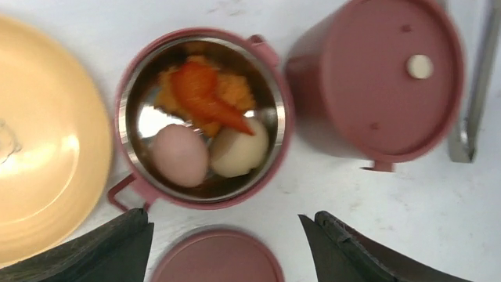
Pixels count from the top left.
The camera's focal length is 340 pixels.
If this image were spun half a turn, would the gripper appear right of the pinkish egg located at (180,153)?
no
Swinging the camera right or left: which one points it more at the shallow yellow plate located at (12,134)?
left
